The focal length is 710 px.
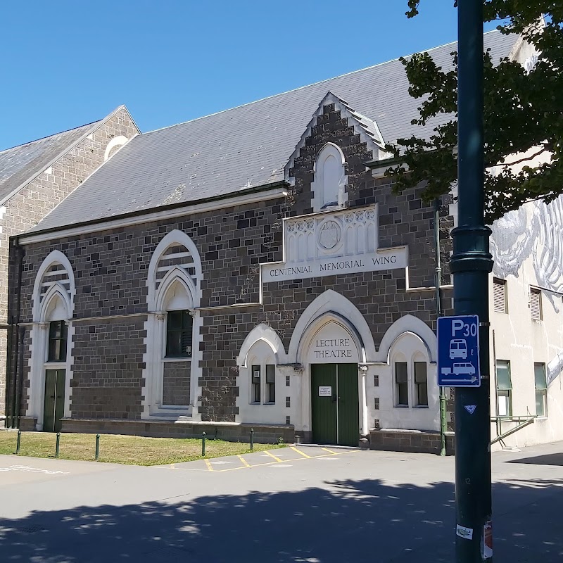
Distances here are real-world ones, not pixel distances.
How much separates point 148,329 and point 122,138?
44.9 ft

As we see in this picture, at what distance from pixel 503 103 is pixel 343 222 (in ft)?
38.4

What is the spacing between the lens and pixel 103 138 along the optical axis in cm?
3400

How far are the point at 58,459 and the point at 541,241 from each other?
52.8ft

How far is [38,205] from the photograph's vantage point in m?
30.8

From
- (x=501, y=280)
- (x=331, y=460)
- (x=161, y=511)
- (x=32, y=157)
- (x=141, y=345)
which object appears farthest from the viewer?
(x=32, y=157)

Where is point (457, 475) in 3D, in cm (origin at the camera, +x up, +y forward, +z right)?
(-149, 548, 135)

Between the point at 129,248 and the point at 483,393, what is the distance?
21.9 metres

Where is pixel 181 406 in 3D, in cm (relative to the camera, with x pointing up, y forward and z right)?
(-420, 2403, -337)

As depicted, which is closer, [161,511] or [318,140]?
[161,511]

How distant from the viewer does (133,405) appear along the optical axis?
2502 centimetres

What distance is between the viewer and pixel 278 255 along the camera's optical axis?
72.2 feet

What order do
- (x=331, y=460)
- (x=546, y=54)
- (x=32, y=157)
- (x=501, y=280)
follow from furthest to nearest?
(x=32, y=157) > (x=501, y=280) > (x=331, y=460) > (x=546, y=54)

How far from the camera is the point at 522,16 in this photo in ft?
29.3

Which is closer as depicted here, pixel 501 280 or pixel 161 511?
pixel 161 511

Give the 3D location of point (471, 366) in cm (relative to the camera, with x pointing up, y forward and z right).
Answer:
(-66, 552, 147)

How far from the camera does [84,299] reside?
89.1 ft

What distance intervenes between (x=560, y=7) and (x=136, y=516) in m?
8.48

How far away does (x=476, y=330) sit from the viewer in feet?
18.2

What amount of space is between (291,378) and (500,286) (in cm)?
660

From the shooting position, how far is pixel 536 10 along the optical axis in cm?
853

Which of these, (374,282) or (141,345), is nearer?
(374,282)

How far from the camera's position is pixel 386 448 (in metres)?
19.2
